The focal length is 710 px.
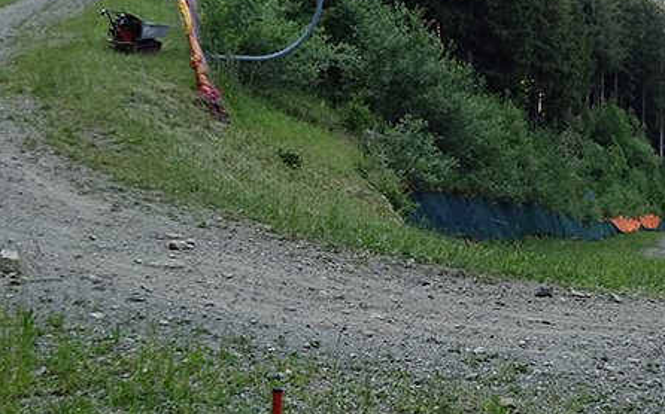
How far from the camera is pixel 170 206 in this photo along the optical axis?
1077 centimetres

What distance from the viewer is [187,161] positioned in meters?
12.6

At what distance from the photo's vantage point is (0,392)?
4470 mm

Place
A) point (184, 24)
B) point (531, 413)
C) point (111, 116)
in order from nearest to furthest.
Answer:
point (531, 413)
point (111, 116)
point (184, 24)

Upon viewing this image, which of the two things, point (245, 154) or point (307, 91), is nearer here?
point (245, 154)

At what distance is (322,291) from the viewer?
7.96 metres

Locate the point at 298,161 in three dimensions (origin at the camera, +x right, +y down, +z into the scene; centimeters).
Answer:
(-68, -95, 1507)

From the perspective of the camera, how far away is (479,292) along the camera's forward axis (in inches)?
346

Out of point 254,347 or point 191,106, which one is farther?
point 191,106

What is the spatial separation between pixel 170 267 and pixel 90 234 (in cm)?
158

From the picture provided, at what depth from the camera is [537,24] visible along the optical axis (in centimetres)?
4386

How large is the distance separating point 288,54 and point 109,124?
6.99m

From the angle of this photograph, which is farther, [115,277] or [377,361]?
[115,277]

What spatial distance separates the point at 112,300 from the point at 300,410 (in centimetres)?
284

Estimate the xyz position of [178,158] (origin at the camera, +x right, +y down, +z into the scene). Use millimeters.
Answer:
(-2659, -830, 12561)

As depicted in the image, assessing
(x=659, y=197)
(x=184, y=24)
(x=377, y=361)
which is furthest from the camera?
(x=659, y=197)

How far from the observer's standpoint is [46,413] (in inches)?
169

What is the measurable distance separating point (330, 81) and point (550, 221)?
601 inches

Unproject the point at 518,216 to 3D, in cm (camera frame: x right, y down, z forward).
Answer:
(754, 41, 2813)

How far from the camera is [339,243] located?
1031 cm

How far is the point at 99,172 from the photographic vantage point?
38.5 ft

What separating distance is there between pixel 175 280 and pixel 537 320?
12.8 ft

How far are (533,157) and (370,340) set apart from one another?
2773cm
